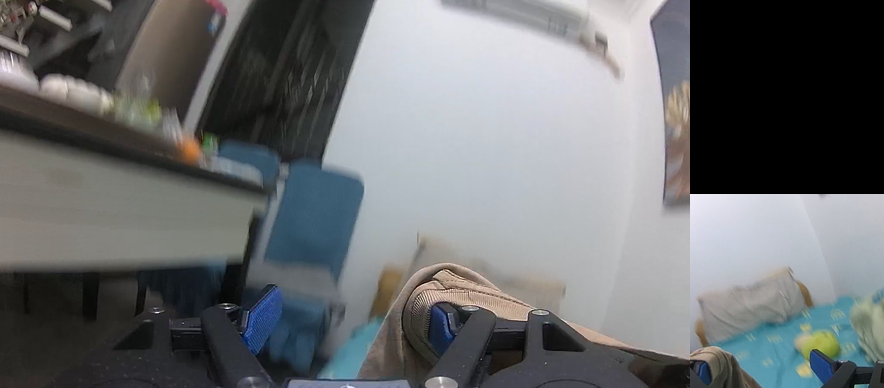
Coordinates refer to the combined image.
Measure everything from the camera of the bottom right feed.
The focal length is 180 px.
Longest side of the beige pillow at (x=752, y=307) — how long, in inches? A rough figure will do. 26 inches
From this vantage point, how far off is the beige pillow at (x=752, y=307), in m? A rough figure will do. 1.11 meters
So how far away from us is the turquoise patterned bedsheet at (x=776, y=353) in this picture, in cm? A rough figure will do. 75 centimeters
